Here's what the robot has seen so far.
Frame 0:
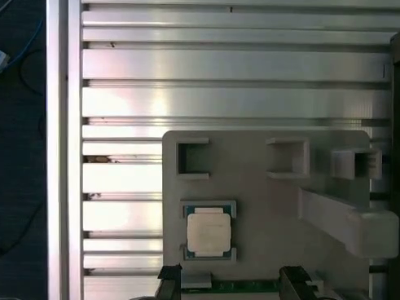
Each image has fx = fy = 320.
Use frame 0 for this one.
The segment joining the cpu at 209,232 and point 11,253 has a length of 1.110 metres.
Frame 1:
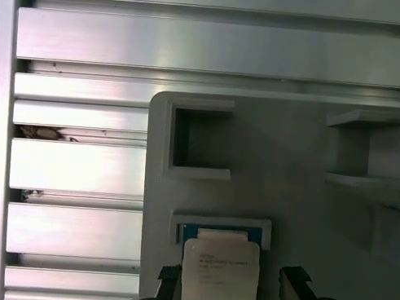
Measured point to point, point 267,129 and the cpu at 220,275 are 0.087 metres apart.
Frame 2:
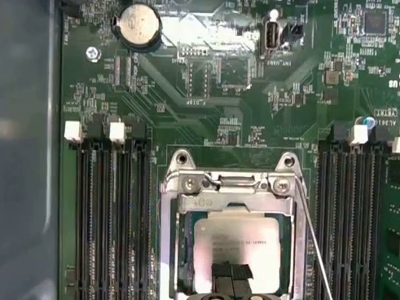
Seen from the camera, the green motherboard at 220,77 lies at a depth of 0.171 metres.
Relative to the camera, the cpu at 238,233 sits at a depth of 0.163 metres.
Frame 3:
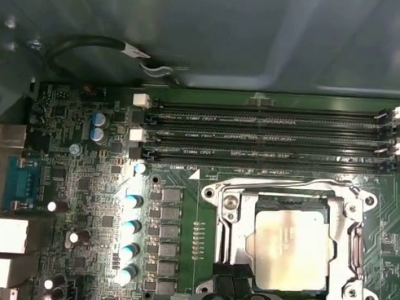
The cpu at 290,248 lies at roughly 0.179 metres from the camera.
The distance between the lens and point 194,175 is 0.196 metres.
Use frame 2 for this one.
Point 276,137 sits 0.171 metres from the camera.
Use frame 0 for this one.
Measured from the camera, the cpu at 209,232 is 0.314 metres away.
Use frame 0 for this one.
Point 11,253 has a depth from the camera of 1.148 metres.
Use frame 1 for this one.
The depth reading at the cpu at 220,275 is 0.177 metres.
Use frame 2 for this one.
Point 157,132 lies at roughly 0.171 metres from the camera.
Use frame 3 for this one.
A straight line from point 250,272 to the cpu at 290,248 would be 0.036 metres long.
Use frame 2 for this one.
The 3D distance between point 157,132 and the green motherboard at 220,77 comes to 0.044 metres.
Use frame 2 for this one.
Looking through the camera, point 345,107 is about 0.171 metres away.
